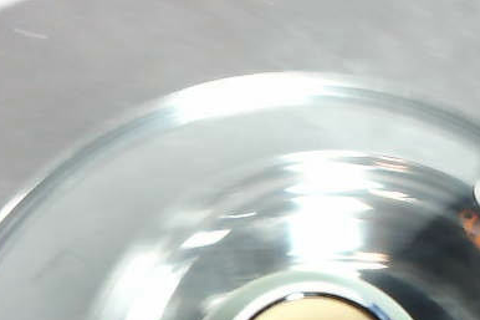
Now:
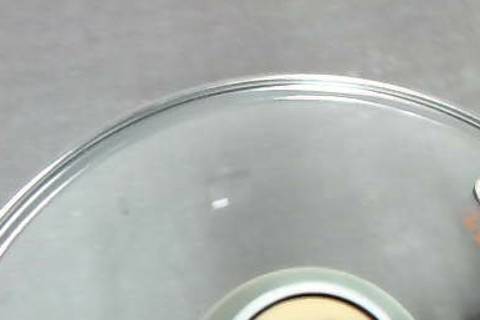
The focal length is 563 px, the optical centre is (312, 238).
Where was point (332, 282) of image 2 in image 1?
moved
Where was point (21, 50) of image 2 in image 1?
out of view
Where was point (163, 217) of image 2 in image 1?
out of view
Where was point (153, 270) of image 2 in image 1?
out of view
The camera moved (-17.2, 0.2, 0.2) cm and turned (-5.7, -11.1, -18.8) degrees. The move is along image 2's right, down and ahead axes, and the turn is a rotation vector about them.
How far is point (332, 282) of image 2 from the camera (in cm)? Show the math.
In image 1: it moved, so can't triangulate
Estimated depth ≈ 12.1 cm
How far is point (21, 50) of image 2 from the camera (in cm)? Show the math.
In image 1: out of view, so can't triangulate
Estimated depth ≈ 48.6 cm
